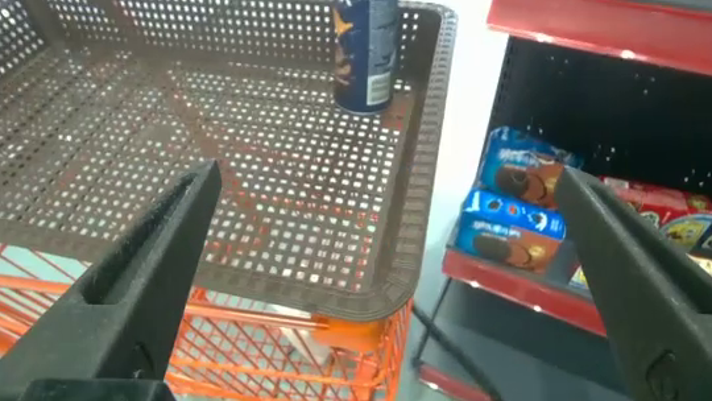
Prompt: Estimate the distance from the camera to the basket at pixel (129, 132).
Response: approximately 44.7 centimetres

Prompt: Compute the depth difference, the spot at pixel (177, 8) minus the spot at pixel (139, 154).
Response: approximately 7.3 centimetres

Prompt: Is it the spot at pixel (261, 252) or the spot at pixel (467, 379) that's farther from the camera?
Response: the spot at pixel (467, 379)

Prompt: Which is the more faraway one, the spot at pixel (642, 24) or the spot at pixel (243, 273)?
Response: the spot at pixel (642, 24)

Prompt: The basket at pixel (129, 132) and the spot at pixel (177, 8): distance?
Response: approximately 16.4 centimetres

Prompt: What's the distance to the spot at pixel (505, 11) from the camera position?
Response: approximately 36.3 centimetres

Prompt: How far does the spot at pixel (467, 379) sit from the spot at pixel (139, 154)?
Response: approximately 87.3 centimetres

